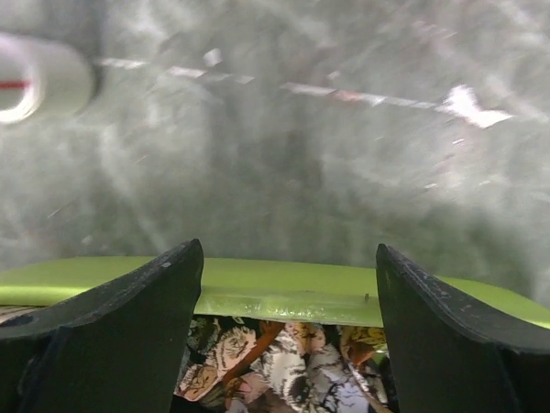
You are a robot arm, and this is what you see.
Comparing the point at (356, 41) with the point at (87, 160), the object at greater depth is the point at (87, 160).
Of the point at (48, 379) and the point at (125, 57), the one with the larger depth is the point at (125, 57).
From the lens, the point at (486, 71) is about 18.6 cm away.
Measured from the camera, the point at (162, 197) is 22.5 cm away.
The camera is separated from the point at (327, 262) by 22.6 cm.
Straight-line distance, the point at (356, 41) to the point at (125, 57): 11.6 cm.
